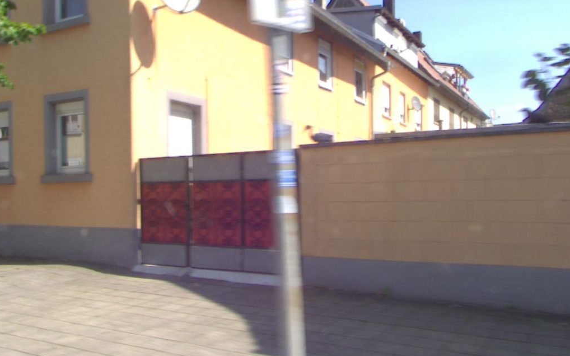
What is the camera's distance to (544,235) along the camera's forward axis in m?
6.36

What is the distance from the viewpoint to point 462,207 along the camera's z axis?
22.3 ft

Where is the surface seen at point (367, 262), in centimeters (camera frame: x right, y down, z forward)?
(109, 108, 738)

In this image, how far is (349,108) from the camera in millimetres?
18683

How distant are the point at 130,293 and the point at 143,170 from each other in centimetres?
278

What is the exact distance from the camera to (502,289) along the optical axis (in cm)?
654

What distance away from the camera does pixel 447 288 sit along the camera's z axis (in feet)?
22.4

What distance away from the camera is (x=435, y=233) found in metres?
6.95

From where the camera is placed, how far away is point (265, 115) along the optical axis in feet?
45.0

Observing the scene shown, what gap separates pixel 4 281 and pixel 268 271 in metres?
3.98

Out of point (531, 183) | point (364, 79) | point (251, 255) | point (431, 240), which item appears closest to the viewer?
point (531, 183)

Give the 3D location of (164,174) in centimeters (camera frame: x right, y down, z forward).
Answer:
(-209, -6, 938)

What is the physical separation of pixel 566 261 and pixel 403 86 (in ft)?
63.1

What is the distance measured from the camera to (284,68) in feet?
10.2

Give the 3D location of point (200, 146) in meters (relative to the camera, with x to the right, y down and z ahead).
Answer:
(-1.78, -0.63, 11.41)

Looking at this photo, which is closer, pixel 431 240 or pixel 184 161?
pixel 431 240

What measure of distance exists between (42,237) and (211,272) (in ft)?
13.4

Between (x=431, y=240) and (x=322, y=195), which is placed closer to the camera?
(x=431, y=240)

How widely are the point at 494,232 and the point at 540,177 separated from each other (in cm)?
78

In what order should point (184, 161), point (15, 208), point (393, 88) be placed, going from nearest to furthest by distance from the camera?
1. point (184, 161)
2. point (15, 208)
3. point (393, 88)

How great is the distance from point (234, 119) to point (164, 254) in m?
4.13

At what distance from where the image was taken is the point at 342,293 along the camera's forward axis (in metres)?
7.34

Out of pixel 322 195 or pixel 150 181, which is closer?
pixel 322 195
